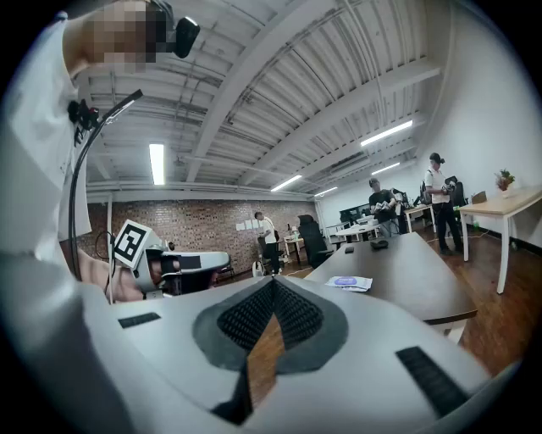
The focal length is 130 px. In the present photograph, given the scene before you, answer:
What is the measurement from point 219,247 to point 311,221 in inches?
106.66

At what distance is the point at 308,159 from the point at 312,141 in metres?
0.939

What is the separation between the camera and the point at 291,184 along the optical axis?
531.3 centimetres

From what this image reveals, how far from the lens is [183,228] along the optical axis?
294.9 cm

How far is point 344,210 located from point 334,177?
171.7 cm

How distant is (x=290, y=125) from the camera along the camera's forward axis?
2254 mm

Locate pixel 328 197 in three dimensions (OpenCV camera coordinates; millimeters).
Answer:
(2871, -831, 6142)

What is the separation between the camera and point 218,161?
238.1 cm

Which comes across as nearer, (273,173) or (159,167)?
(159,167)

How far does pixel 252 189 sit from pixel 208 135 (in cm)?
266.4

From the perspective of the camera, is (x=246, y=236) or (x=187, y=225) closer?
(x=187, y=225)

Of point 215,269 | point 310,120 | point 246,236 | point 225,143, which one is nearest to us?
point 215,269

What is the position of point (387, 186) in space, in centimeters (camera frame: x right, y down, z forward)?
(480.8, -113.6, 416.6)

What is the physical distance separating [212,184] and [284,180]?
2.587 m

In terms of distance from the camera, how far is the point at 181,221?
296.1 centimetres

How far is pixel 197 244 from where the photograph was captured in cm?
309.0

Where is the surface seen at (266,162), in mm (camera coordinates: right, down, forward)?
(-134, -1283, 3071)

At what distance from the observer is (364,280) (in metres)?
0.506

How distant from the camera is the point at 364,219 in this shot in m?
4.293

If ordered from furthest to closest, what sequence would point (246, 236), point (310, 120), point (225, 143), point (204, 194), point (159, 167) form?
point (246, 236)
point (204, 194)
point (225, 143)
point (310, 120)
point (159, 167)

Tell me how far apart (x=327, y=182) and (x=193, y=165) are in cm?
529.1

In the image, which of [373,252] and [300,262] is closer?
[373,252]

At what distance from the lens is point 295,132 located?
235.3 cm
